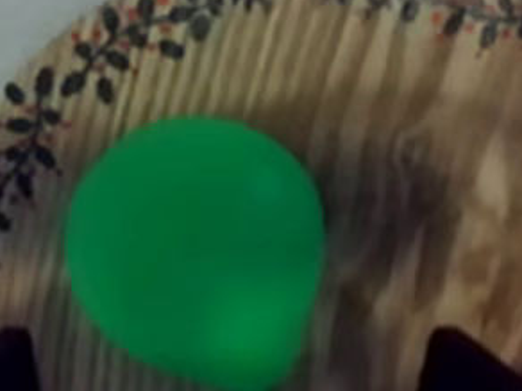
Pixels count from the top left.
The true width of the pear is 6.7 centimeters.
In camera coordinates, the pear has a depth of 16.5 centimeters.
